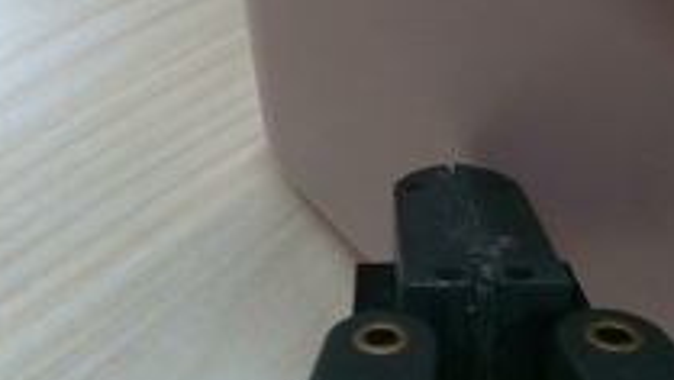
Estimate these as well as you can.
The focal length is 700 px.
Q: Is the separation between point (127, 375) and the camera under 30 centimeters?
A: yes
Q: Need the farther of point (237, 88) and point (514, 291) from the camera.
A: point (237, 88)
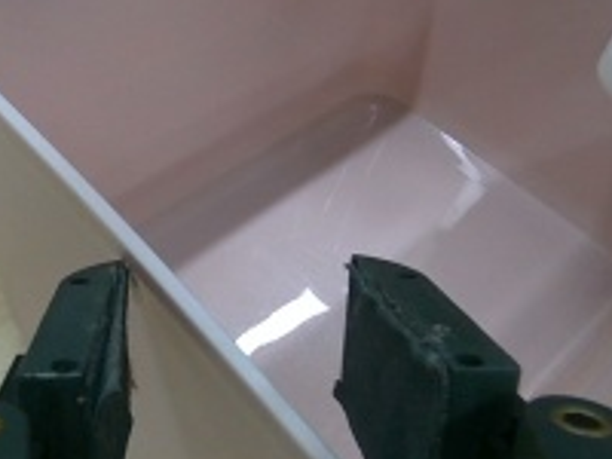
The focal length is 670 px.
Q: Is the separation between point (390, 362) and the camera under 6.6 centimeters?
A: no
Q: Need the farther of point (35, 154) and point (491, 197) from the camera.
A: point (491, 197)
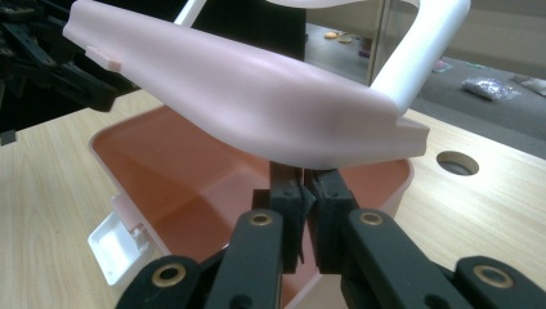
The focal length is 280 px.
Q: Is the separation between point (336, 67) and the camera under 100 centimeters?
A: no
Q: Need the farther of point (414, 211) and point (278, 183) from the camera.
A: point (414, 211)
